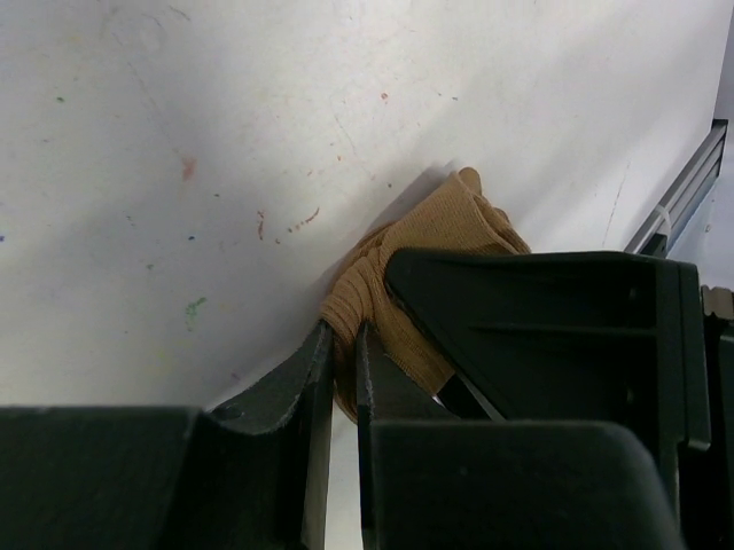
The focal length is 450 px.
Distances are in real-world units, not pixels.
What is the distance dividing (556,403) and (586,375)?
0.038ft

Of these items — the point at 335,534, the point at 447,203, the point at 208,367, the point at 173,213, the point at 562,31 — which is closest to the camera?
the point at 335,534

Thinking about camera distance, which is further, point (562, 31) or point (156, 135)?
point (562, 31)

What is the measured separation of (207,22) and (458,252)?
0.327 ft

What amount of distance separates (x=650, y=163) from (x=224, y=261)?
377 mm

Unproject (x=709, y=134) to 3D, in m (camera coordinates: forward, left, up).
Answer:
(0.499, -0.387, 0.161)

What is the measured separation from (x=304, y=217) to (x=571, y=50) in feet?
0.594

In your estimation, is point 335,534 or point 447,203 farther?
point 447,203

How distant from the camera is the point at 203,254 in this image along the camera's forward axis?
12.6 cm

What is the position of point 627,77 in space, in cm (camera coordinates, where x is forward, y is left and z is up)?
(28.8, -17.1, 13.0)

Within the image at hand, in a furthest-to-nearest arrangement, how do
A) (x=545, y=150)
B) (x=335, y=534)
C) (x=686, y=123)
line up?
(x=686, y=123), (x=545, y=150), (x=335, y=534)

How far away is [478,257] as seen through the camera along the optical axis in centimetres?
14.1

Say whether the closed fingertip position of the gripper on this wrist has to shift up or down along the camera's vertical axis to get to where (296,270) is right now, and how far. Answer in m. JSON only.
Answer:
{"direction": "up", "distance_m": 0.020}

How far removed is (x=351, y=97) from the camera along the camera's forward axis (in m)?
0.145

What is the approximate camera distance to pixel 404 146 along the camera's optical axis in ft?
0.549

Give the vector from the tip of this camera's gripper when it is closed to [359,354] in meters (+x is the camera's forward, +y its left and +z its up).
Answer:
(-0.039, -0.004, -0.001)

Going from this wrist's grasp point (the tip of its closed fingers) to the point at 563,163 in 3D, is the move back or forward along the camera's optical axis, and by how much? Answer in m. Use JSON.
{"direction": "forward", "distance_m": 0.112}

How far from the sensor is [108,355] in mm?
116

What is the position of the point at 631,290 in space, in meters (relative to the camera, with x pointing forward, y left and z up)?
(0.126, -0.075, -0.004)

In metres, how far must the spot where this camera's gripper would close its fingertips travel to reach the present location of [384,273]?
0.023

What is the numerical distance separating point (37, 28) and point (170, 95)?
2.7 centimetres

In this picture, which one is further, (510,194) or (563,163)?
(563,163)

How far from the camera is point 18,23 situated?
0.086 m

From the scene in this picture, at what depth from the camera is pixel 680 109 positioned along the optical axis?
0.382 meters

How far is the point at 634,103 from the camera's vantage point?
1.012 feet

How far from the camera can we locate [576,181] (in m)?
0.279

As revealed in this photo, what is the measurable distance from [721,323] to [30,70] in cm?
16.7
